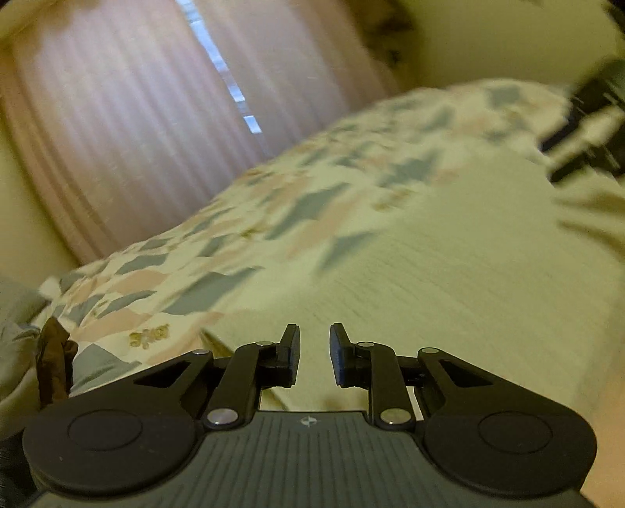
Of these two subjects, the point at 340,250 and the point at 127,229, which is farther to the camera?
the point at 127,229

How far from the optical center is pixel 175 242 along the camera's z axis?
37.00 inches

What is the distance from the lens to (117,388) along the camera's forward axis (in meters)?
0.06

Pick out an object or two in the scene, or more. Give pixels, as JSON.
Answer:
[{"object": "fleece", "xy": [449, 274]}]

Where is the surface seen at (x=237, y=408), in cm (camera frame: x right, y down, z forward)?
(-1.8, 3.4, 6.3)

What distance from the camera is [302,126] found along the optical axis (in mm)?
1820

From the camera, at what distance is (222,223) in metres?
0.87

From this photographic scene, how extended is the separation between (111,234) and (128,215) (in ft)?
0.60

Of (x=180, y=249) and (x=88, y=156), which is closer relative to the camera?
(x=180, y=249)

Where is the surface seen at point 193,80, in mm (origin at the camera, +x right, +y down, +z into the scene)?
(-731, -1150, 1452)

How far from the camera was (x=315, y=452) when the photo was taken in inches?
1.98

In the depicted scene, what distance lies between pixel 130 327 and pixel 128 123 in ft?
5.16

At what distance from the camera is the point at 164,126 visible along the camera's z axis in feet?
4.91

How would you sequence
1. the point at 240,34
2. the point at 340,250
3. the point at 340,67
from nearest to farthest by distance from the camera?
the point at 340,250 → the point at 240,34 → the point at 340,67

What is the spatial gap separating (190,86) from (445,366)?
6.423ft

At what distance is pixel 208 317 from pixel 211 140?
156.1cm

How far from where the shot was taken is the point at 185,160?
1632 mm

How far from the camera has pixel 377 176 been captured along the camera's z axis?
1.893 ft
